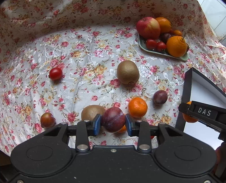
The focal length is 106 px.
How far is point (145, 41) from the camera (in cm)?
28.8
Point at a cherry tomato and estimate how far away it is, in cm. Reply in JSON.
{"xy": [56, 73], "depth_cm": 22.8}
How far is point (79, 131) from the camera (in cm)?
7.9
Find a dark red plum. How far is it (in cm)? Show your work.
Position in the image: (113, 119)
Edge pixels: (104, 128), (122, 111)
Size in the image = √((122 - 104)² + (128 - 111)²) = 25 px
Actual size ≈ 3.2 cm
Distance = focal length × actual size / size in the image = 106 × 3.2 / 25 = 13.6 cm
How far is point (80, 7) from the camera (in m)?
0.250
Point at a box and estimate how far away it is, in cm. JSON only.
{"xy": [203, 86], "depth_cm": 26.1}
